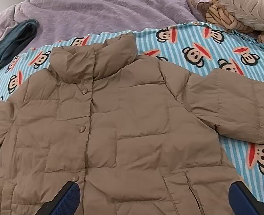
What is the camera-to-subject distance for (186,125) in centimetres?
31.1

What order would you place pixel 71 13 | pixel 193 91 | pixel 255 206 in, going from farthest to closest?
pixel 71 13
pixel 193 91
pixel 255 206

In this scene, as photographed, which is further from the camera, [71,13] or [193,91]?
[71,13]

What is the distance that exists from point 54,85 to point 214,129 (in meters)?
0.385

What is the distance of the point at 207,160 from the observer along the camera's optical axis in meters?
0.273

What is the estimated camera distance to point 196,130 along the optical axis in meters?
0.301

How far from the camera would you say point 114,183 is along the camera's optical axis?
26.5 cm

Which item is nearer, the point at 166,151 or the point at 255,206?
the point at 255,206

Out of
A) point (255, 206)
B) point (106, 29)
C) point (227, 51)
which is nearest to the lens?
point (255, 206)

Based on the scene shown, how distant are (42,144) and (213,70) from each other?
41.3 cm

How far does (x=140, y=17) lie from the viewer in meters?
0.593

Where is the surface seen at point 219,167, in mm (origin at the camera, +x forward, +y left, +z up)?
(265, -150, -101)

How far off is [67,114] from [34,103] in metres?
0.111

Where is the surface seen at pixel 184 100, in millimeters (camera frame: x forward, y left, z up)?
(344, -105, 15)

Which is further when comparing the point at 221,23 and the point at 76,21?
the point at 76,21

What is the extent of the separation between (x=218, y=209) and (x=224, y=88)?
9.68 inches

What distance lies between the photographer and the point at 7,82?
503 millimetres

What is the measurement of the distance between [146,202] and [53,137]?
0.763 ft

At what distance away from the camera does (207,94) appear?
0.337 metres

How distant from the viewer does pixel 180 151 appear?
11.09 inches

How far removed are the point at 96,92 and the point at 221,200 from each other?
343 millimetres

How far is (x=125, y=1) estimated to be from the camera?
66.5cm

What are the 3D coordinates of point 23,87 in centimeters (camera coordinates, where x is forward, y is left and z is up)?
(42.3, 30.3, 6.7)
